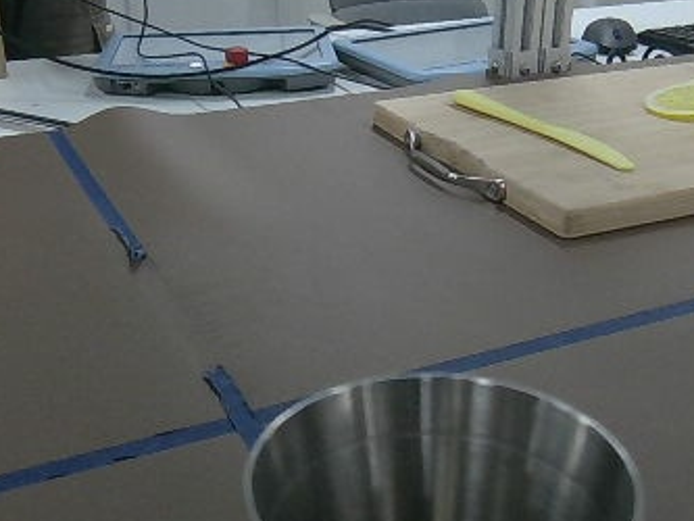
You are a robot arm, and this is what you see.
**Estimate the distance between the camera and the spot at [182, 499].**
about 0.324 m

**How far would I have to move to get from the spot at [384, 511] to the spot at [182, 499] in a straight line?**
about 0.121 m

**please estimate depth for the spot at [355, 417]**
about 0.223 m

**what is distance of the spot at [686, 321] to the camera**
about 0.439 m

